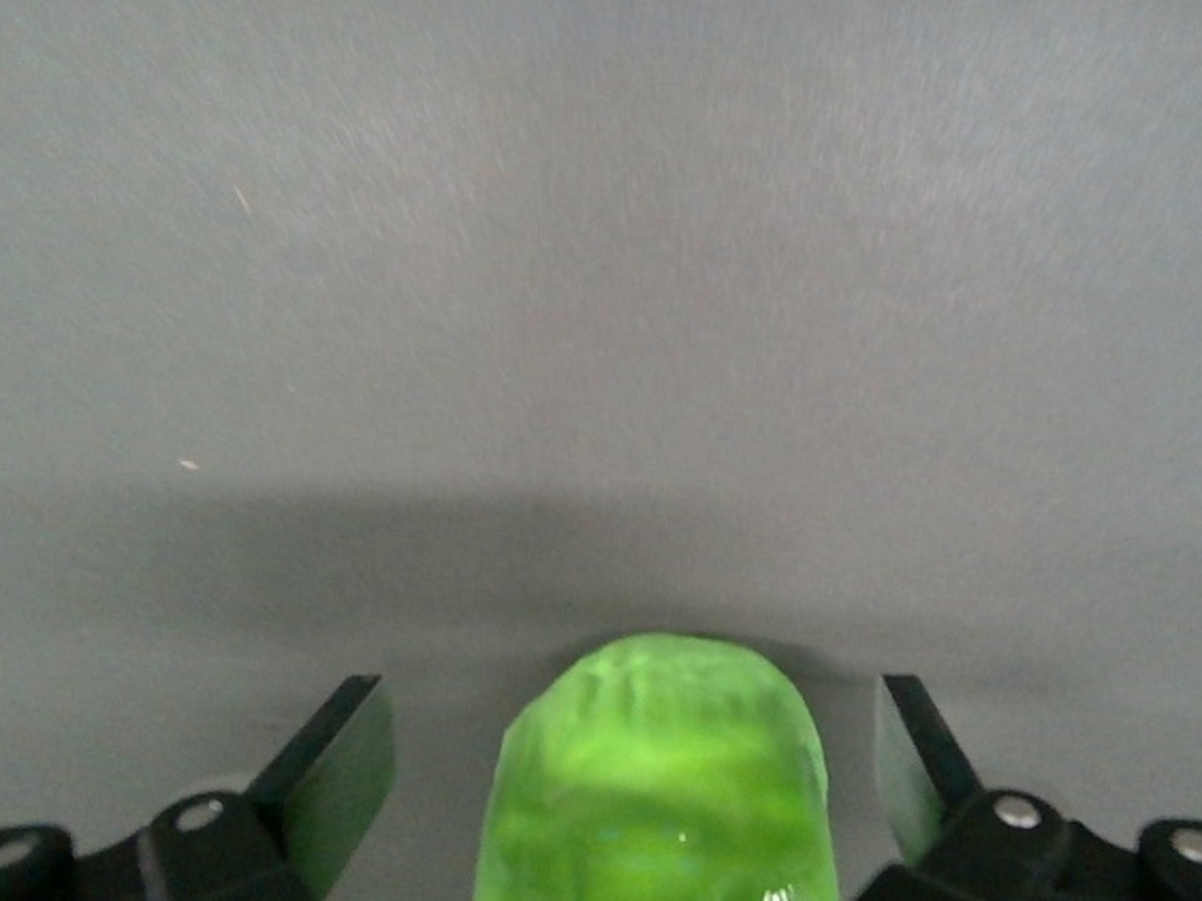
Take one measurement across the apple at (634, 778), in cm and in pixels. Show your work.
Physical size ~ 5.9 cm
Edge pixels: (494, 778), (827, 778)
Size in pixels = 827 - 494 = 333 px
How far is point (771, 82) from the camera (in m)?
0.184
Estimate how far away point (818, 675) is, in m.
0.190
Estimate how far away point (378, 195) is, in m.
0.187
